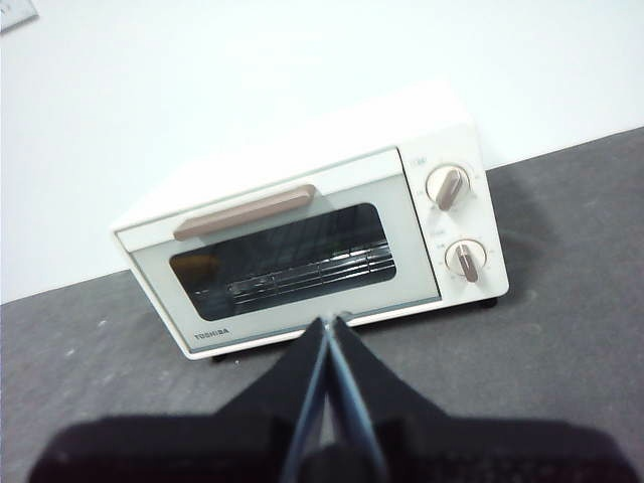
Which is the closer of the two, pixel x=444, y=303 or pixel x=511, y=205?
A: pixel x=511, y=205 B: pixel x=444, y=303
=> B
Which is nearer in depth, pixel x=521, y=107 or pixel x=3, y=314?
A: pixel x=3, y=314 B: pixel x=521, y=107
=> B
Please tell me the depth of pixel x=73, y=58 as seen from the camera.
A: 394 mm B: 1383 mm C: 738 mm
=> C
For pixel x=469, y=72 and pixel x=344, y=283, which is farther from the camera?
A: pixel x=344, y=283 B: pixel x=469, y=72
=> B
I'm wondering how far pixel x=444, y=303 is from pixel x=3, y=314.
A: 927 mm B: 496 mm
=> A
